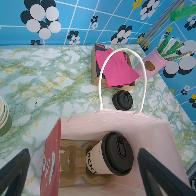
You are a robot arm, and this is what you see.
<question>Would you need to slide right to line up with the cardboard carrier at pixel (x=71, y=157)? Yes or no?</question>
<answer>no</answer>
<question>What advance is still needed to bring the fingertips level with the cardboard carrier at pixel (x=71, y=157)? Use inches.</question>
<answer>approximately 6.1 in</answer>
